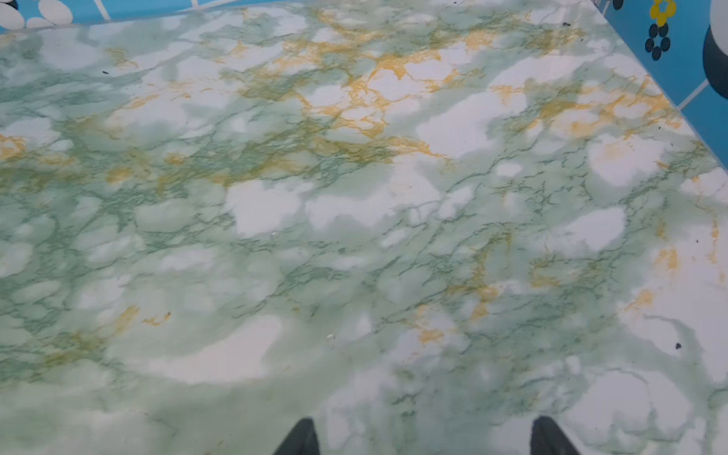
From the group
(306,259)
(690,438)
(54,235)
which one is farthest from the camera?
(54,235)

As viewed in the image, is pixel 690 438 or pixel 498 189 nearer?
pixel 690 438

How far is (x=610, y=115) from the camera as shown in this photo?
27.6 cm

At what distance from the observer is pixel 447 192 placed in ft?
0.844

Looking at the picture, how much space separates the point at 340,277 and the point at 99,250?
0.145 metres

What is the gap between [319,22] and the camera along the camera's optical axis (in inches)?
14.47

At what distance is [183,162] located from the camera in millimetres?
295

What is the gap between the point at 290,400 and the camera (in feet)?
0.677

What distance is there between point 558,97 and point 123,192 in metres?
0.311

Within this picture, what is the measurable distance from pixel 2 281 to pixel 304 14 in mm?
282

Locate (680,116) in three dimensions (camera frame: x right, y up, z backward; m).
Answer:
(0.236, 0.077, -0.268)

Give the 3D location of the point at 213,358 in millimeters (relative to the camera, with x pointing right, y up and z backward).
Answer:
(-74, -61, -222)

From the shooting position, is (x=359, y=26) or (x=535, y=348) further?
(x=359, y=26)

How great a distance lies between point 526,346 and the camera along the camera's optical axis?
20.3cm

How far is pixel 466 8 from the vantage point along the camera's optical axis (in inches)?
14.28

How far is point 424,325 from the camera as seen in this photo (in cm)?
21.6

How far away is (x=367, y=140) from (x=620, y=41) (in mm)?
239

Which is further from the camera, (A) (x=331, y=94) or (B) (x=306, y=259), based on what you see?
(A) (x=331, y=94)

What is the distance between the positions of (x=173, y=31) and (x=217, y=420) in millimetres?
315

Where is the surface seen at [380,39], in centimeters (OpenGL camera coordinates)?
(1.7, 15.4, -34.8)

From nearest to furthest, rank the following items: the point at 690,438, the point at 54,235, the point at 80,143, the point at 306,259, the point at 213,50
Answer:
the point at 690,438, the point at 306,259, the point at 54,235, the point at 80,143, the point at 213,50

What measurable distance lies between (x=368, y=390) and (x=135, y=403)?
111 mm

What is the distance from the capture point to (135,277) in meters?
0.252
